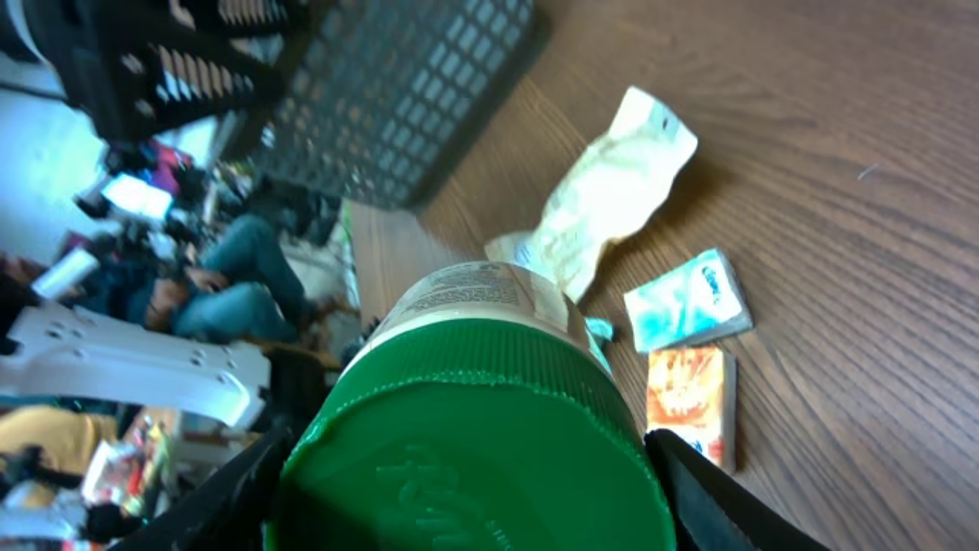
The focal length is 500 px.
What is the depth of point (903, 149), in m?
0.291
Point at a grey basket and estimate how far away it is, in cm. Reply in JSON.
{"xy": [409, 61], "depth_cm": 57.7}
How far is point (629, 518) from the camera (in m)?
0.079
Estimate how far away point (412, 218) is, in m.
0.773
